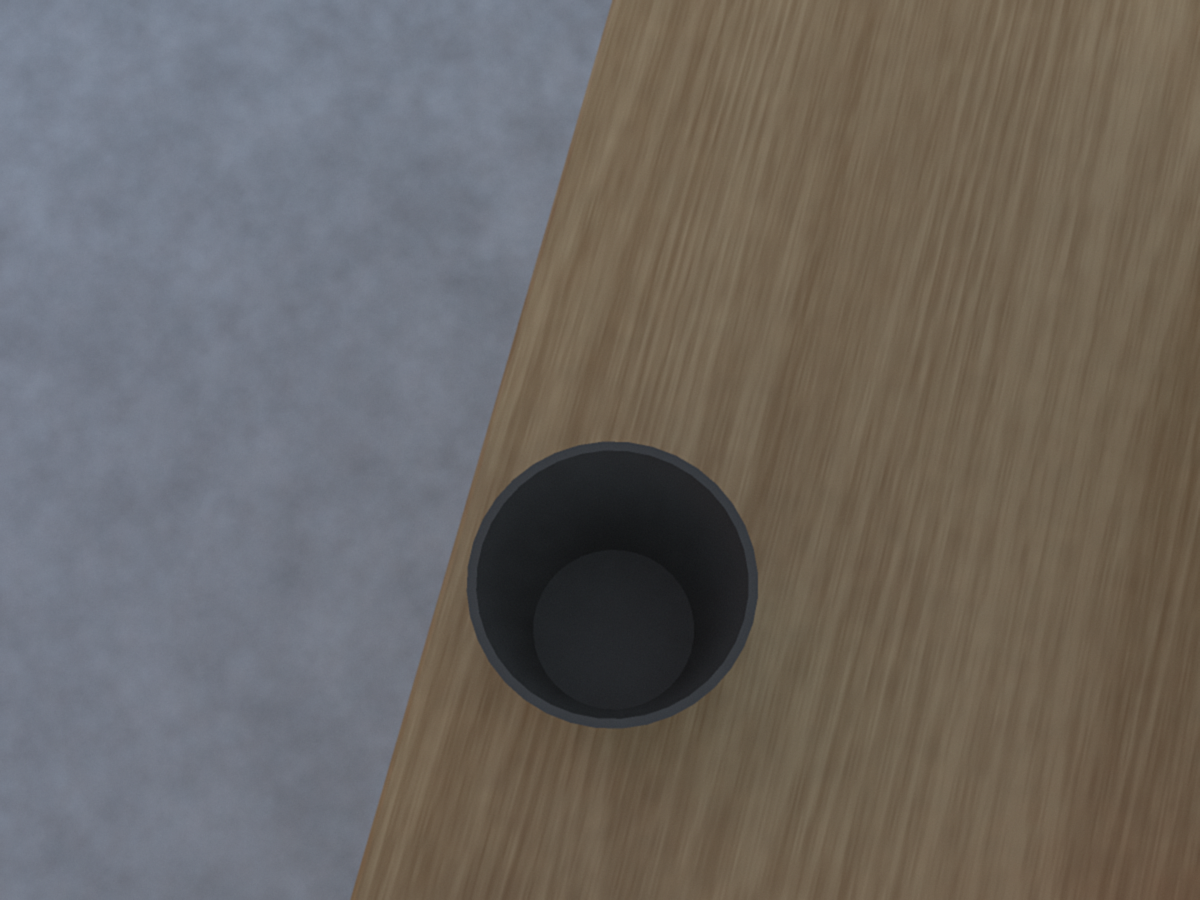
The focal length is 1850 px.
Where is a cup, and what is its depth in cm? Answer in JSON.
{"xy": [612, 585], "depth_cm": 67.3}
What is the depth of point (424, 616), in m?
1.44
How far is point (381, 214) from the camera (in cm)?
152.3
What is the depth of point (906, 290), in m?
0.70
